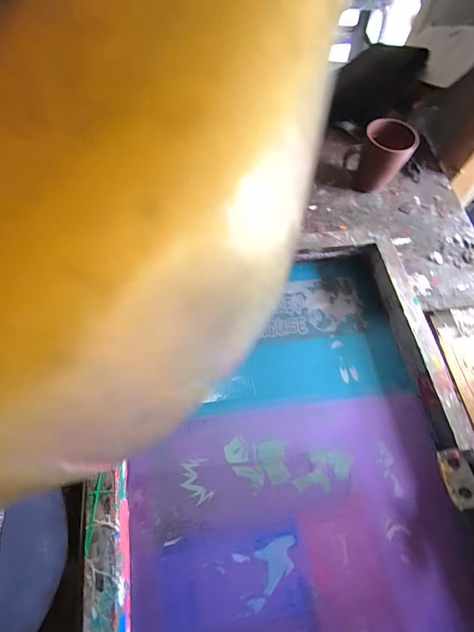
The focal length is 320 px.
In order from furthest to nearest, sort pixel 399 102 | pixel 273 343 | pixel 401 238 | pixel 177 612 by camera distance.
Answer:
1. pixel 399 102
2. pixel 401 238
3. pixel 273 343
4. pixel 177 612

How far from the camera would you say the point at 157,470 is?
38.1cm

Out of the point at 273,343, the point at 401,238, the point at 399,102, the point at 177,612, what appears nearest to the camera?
the point at 177,612

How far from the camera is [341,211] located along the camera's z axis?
585 mm

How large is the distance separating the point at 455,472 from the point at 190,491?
0.309 metres

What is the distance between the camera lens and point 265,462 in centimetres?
39.4

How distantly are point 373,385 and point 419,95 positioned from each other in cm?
55.5

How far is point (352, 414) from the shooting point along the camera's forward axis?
0.427m

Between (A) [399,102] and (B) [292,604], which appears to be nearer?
(B) [292,604]

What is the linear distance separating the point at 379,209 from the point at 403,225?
5.1 centimetres

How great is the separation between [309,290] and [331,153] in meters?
0.324

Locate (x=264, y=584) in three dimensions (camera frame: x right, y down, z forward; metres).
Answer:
(0.031, 0.292, 0.341)

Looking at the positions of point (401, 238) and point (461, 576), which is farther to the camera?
point (401, 238)

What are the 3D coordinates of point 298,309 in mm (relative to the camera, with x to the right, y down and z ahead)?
(95, -10, 489)

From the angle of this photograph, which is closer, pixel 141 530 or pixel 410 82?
pixel 141 530

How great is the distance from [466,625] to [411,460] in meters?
0.165

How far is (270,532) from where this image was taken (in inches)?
14.27

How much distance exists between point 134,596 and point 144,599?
0.010m

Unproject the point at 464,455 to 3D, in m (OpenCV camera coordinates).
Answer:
(0.264, 0.162, 0.363)

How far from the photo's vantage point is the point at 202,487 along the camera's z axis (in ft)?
1.245

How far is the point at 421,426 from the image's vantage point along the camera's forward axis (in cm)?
40.4

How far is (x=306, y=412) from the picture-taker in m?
0.427

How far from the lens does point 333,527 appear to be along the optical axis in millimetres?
372
